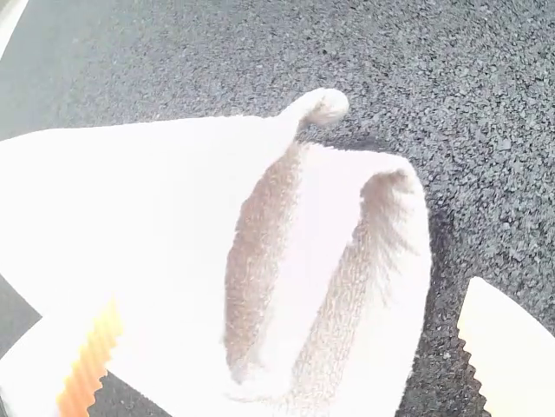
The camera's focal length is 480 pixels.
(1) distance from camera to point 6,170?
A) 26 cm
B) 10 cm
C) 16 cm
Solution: A)
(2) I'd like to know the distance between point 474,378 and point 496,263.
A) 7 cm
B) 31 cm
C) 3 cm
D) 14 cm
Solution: C)
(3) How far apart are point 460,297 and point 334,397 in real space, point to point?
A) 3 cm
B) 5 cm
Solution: B)
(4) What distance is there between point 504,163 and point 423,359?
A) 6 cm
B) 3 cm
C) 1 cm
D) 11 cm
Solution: A)
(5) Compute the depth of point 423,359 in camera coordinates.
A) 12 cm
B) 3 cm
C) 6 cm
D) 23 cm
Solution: A)
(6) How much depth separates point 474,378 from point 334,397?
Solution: 2 cm.
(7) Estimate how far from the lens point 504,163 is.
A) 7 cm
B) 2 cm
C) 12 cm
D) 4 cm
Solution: C)
